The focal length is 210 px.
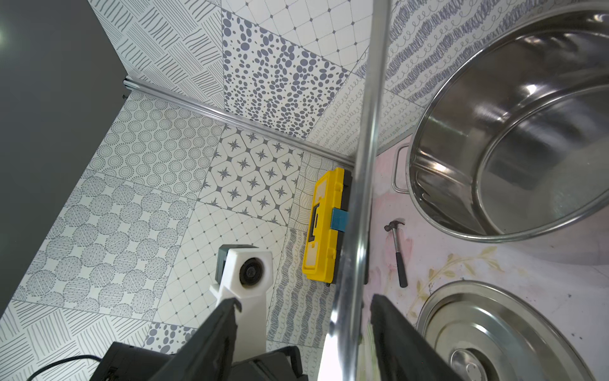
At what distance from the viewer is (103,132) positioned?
705 millimetres

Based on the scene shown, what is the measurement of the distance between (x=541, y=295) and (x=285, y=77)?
676 mm

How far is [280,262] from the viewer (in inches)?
31.17

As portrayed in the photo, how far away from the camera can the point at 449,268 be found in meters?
0.445

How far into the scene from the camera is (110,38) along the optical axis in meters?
0.630

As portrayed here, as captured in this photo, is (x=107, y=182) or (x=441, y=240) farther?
(x=107, y=182)

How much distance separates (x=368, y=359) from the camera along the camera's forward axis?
592 millimetres

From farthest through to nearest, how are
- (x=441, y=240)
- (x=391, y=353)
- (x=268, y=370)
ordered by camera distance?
(x=441, y=240)
(x=268, y=370)
(x=391, y=353)

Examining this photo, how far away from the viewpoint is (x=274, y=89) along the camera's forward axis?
68.2cm

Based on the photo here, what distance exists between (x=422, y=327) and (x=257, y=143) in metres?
0.757

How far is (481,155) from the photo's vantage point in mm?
424

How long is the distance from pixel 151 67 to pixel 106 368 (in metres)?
0.813

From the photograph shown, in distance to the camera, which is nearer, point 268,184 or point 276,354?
point 276,354

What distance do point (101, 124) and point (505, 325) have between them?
109.9 cm

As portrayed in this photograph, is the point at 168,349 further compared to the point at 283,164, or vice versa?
the point at 283,164

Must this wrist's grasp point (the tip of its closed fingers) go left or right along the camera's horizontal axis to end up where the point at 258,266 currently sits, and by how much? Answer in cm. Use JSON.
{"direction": "left", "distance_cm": 3.6}

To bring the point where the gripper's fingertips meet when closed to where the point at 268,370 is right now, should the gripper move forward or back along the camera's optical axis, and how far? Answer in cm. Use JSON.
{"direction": "forward", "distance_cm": 4.8}

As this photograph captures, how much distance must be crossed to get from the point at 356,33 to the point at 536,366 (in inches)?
23.88

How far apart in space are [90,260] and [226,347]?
808 millimetres

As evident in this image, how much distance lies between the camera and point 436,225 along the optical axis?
30.3cm

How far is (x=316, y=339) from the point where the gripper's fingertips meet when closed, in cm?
81.4

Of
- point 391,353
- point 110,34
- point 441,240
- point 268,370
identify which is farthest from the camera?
point 110,34

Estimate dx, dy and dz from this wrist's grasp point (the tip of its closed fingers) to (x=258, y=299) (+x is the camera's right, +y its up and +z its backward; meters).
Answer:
(-0.035, -0.033, -0.076)

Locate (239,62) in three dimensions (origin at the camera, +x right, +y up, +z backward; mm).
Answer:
(-180, 333, -617)

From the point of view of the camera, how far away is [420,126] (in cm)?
39.3

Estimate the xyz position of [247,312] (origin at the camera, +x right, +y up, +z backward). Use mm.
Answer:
(-41, -90, -163)

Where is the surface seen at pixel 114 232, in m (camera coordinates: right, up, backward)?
(-0.576, -0.132, -0.656)
